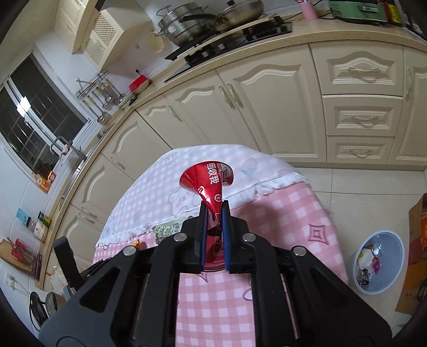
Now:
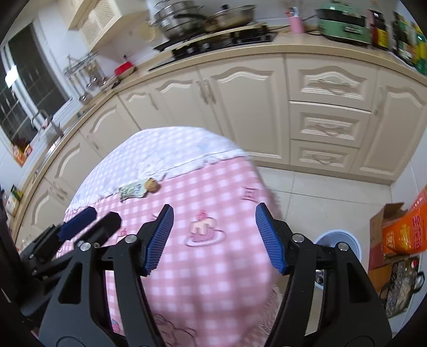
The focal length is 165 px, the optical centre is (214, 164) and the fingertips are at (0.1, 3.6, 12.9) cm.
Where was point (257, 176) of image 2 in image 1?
[321, 207]
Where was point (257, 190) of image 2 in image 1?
[324, 227]
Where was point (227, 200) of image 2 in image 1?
[291, 244]
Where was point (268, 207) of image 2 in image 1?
[338, 247]
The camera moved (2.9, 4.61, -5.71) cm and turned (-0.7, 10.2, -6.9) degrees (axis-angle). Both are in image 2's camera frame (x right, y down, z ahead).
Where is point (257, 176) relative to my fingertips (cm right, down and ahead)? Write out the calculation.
Match in image 1: (321, 207)
Lens distortion: too large to triangulate
Estimated depth ≈ 24.7 cm
Right of the camera = (x - centre x) · depth / focal length = (257 - 214) · 24.7 / 165 = 6.4 cm
Down from the camera = (y - centre y) · depth / focal length = (176 - 164) · 24.7 / 165 = 1.8 cm
From the fingertips = (right, down, depth) - fingertips = (6.4, 1.8, 24.7) - (0.1, 3.6, 12.9) = (6.3, -1.8, 11.8) cm
Between the fingers? no
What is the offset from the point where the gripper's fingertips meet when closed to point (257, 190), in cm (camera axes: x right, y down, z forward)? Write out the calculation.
Match in image 1: (324, 227)
Lens distortion: too large to triangulate
Estimated depth ≈ 22.4 cm
Right of the camera ≈ 5.9 cm
Down from the camera ≈ 3.7 cm
From the fingertips = (right, down, depth) - fingertips = (5.9, 3.7, 22.4) - (0.1, 3.6, 12.9) = (5.8, 0.1, 9.5) cm
Between the fingers? no
